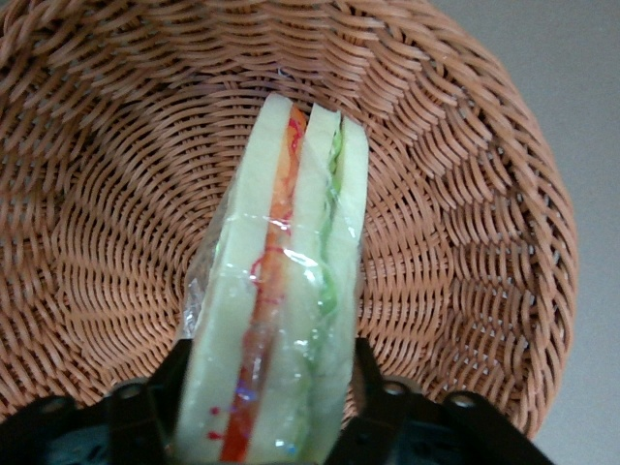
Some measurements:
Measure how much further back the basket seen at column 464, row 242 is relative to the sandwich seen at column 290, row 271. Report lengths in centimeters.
6.7 centimetres

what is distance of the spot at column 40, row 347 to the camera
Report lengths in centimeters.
20.8 centimetres

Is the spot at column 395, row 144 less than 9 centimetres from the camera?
nope

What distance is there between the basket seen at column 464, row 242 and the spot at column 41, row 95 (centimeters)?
20.3 centimetres

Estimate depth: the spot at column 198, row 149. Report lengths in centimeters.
19.1 centimetres

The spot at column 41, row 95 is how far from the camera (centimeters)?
16.1 centimetres

